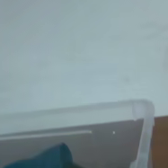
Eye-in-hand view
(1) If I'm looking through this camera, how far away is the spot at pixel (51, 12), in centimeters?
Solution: 61.5cm.
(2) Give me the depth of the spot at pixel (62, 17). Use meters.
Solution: 0.614m.
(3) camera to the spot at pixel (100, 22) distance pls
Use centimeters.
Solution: 59.9cm.
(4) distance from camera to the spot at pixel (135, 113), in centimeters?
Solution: 40.6cm.
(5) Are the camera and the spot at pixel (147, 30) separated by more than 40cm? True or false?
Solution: True.
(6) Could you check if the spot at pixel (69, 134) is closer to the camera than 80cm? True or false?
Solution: True.
